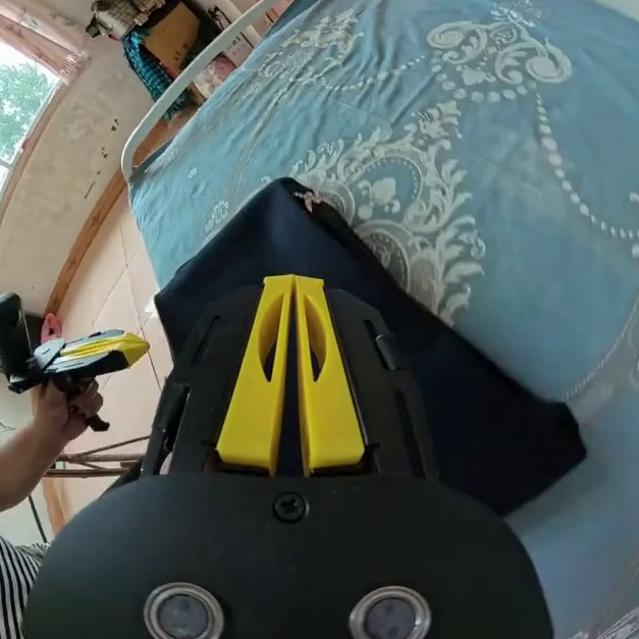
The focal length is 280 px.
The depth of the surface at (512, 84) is 25 cm.
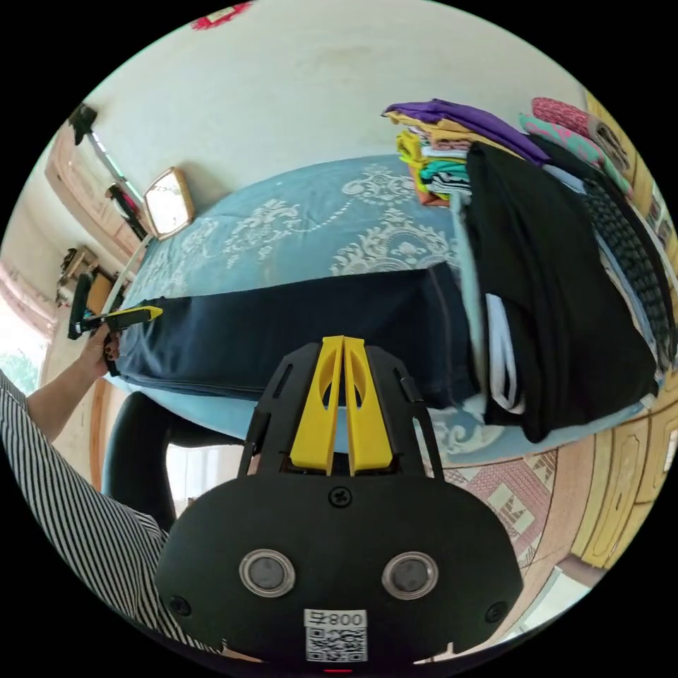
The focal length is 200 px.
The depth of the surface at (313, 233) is 45 cm.
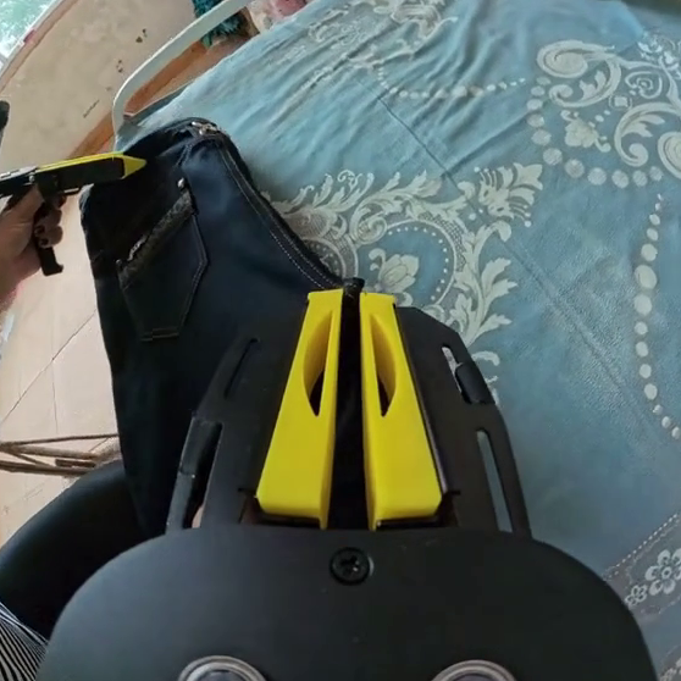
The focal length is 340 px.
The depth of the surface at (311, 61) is 42 cm.
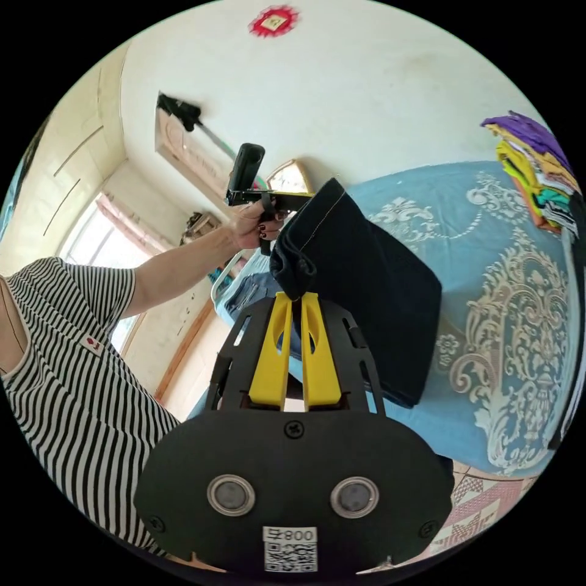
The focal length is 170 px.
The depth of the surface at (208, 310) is 318 cm.
